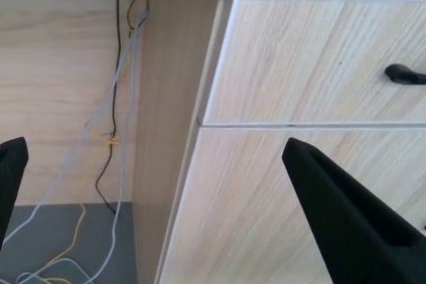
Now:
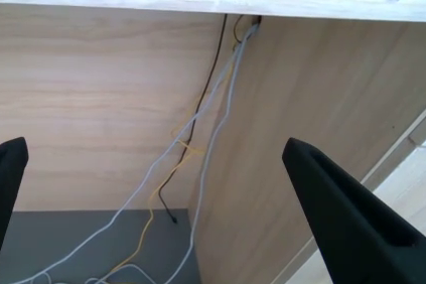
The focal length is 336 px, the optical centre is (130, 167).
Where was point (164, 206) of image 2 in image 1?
[103, 200]
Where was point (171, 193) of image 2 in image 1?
[109, 186]
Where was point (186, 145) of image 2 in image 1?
[110, 137]
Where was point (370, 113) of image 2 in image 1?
[181, 94]
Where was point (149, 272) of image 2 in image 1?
[83, 265]
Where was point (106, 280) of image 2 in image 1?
[39, 274]
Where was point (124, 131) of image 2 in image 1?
[46, 124]
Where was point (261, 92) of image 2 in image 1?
[149, 79]
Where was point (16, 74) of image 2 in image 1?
out of view
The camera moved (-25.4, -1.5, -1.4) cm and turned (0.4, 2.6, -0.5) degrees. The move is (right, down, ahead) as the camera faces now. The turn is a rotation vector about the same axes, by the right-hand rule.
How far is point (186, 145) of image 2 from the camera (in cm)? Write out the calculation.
Match in image 1: (110, 137)
Lens distortion: small
With the camera's turn undone = (110, 137) rotated by (-0.4, -2.6, 0.5) degrees = (95, 139)
Disparity in x = 95 − 186 = -91 px
Pixels from centre = 95 − 130 = -35 px
Depth = (focal length × move right − pixels from centre × move ahead) / disparity = (336 × (-25.4) − (-35) × (-1.4)) / (-91) = (-8534.4 − 49) / (-91) = -8583.4 / (-91) = 94.3 cm
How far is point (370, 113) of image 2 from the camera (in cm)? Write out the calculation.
Match in image 1: (181, 94)
Lens distortion: small
With the camera's turn undone = (181, 94) rotated by (-0.4, -2.6, 0.5) degrees = (166, 97)
Disparity in x = 166 − 370 = -204 px
Pixels from centre = 166 − 130 = 36 px
Depth = (focal length × move right − pixels from centre × move ahead) / disparity = (336 × (-25.4) − 36 × (-1.4)) / (-204) = (-8534.4 − (-50.4)) / (-204) = -8484 / (-204) = 41.6 cm
